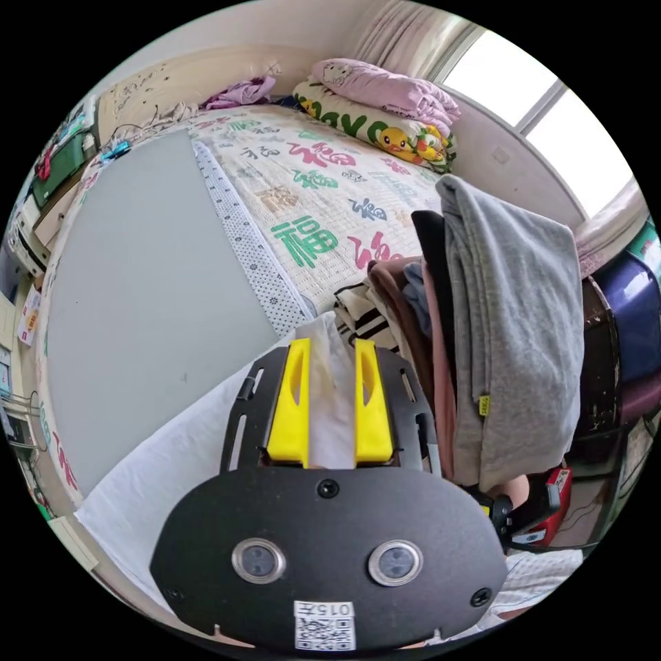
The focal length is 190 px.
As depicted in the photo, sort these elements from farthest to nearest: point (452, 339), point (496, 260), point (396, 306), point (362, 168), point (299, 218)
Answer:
point (362, 168) > point (299, 218) > point (396, 306) > point (452, 339) > point (496, 260)

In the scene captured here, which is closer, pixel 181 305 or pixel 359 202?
pixel 181 305

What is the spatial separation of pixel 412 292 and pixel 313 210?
26.2cm

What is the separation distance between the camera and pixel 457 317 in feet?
0.599

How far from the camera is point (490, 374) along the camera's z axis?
15.4 cm

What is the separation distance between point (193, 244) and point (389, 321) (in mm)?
339

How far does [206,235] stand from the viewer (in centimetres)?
26.0

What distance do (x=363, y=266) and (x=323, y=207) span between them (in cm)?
16.7

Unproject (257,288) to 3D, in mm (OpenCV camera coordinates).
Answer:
(-107, -67, 256)

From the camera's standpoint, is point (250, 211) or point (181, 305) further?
point (250, 211)

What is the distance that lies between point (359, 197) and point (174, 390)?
53.0cm

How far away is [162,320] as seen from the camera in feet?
0.662

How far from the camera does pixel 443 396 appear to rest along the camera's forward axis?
0.230 metres

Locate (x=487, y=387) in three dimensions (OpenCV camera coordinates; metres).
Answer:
(0.161, 0.053, 0.158)

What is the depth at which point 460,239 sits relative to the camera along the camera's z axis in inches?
6.04

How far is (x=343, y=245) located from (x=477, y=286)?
0.799ft

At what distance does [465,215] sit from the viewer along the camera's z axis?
13.5 cm

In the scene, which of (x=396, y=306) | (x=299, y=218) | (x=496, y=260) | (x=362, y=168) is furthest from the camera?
(x=362, y=168)

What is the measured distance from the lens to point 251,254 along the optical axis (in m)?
0.271

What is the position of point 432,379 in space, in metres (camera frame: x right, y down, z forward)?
(0.143, 0.062, 0.252)

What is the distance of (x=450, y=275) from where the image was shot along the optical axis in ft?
0.584

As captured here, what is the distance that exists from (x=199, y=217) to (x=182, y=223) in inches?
1.37

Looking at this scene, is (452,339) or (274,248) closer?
(452,339)
